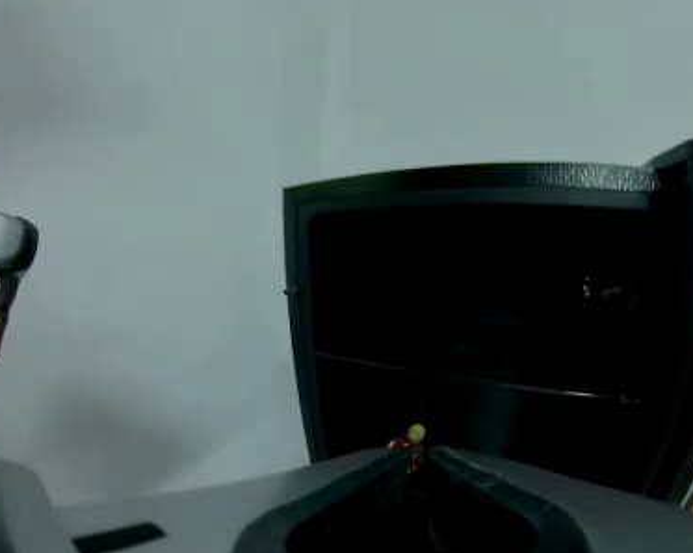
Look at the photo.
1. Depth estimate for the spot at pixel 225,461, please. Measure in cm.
58.3cm.
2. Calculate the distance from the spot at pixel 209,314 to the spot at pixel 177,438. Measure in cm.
26.5cm.
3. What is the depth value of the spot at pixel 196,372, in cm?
56.0cm.
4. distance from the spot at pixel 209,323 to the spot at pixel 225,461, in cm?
32.5cm.
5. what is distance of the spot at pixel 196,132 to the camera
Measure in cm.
55.5cm.
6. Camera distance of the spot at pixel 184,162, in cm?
54.4cm.
